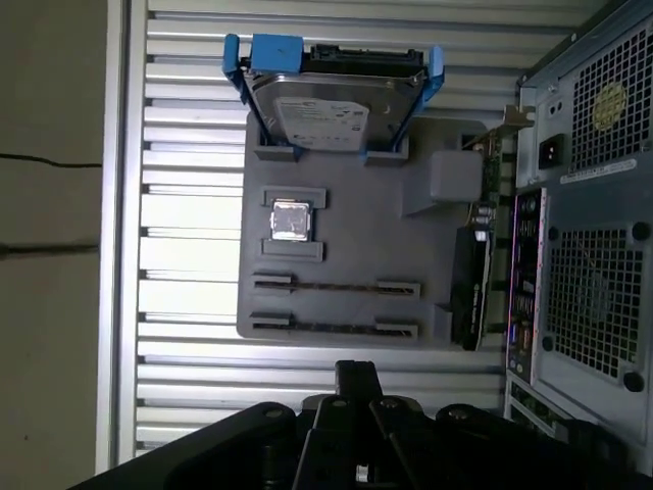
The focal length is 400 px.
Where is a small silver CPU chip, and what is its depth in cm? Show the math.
Position in the image: (291, 214)
Opposite edges: (270, 220), (310, 220)
Apparent size = 310 - 270 = 40 px
Real size ≈ 3.4 cm
Distance = focal length × real size / apparent size = 400 × 3.4 / 40 = 34.0 cm
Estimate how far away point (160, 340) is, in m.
0.371
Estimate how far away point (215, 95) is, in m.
0.368
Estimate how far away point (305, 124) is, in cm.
28.5
